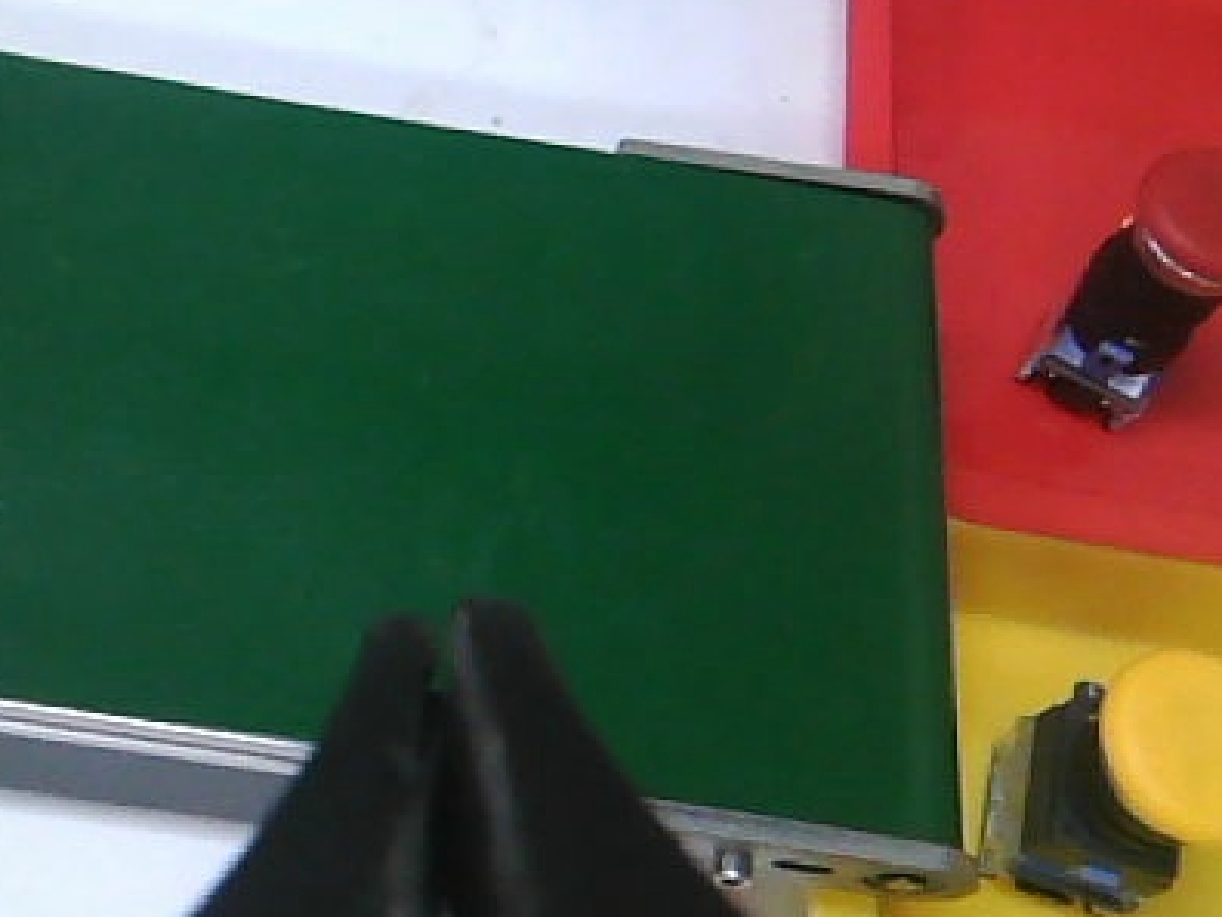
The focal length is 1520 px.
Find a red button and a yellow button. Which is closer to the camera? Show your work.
Red button: at (1220, 214), depth: about 35.8 cm
Yellow button: at (1198, 745), depth: about 29.1 cm
Comparison: 29.1 < 35.8
Closer: yellow button
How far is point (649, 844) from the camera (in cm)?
8.0
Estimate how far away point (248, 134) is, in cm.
35.0
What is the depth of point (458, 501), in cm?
31.1
